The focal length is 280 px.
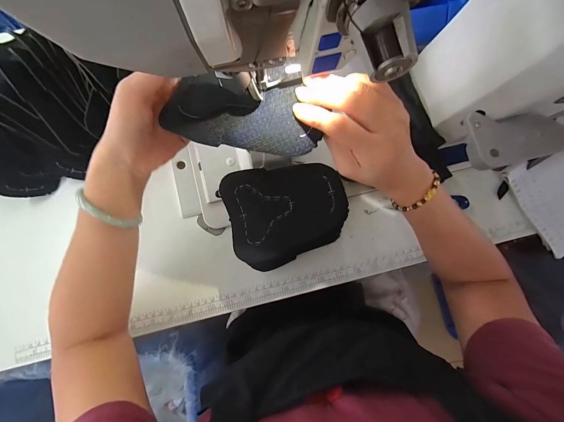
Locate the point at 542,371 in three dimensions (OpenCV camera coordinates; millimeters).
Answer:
(210, 129, 225)

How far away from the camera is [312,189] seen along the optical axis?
32.7 centimetres

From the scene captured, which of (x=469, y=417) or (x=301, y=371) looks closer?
(x=469, y=417)

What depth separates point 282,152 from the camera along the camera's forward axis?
234 mm

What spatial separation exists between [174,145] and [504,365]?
0.353 m

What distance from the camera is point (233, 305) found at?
0.382 m

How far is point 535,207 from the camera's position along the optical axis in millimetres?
395

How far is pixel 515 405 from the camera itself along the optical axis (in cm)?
20.0

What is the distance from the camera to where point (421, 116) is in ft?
1.338

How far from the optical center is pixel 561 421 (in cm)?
18.2

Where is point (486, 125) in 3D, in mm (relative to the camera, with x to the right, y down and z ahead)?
(239, -100, 327)

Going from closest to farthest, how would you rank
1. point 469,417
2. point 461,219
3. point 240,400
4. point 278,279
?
point 469,417 → point 240,400 → point 461,219 → point 278,279

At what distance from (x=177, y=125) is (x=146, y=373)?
0.684 meters

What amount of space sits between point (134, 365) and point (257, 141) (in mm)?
279

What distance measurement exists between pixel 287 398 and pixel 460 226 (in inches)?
9.98

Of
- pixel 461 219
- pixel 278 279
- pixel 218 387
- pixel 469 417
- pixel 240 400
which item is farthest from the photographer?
pixel 278 279

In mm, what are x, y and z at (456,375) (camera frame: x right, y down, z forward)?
(140, 132, 224)

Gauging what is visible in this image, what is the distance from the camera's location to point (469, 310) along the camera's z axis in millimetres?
315

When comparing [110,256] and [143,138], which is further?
[110,256]

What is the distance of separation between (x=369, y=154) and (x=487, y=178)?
0.296m

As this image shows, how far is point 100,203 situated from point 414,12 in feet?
1.468

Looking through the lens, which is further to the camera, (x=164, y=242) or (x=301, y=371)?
(x=164, y=242)

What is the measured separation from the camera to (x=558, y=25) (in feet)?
0.764
